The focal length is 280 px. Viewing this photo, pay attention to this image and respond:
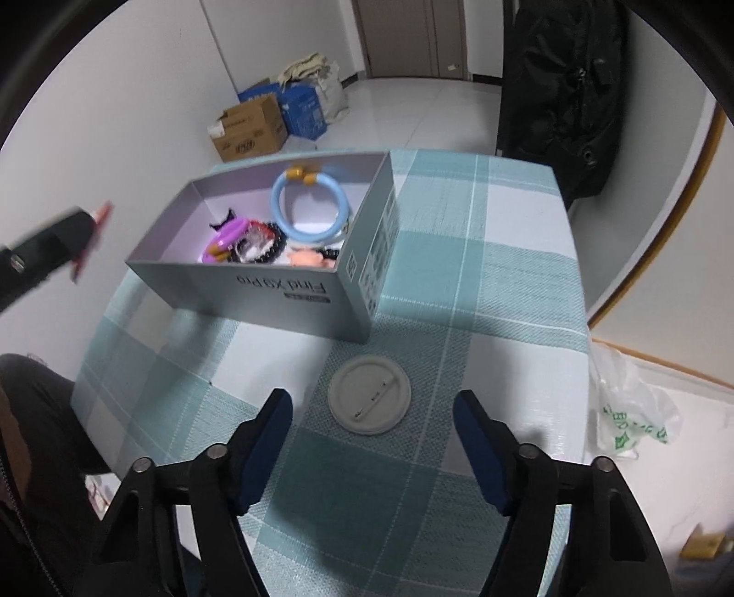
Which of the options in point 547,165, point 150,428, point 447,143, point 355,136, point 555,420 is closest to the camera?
point 555,420

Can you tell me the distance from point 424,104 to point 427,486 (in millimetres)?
1794

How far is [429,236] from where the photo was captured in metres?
0.19

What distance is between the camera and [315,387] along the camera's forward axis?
0.482ft

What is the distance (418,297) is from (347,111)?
5.540 feet

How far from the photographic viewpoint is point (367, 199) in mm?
124

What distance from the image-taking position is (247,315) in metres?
0.16

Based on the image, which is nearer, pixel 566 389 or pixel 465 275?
pixel 566 389

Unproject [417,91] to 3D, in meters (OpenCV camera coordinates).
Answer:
(0.288, -1.524, 1.433)

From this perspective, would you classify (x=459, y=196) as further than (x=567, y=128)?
No

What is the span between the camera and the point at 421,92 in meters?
1.42

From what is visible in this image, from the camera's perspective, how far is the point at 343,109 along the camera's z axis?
50.74 inches

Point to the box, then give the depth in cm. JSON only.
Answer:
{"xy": [294, 294], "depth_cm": 12.4}

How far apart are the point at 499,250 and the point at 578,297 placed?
0.204 feet

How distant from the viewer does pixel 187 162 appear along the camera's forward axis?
811 mm

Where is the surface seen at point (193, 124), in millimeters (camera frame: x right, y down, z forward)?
(-721, -772, 752)

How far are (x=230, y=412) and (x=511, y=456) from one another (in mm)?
148

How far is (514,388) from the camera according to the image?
12.8 centimetres

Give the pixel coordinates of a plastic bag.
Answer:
(629, 413)
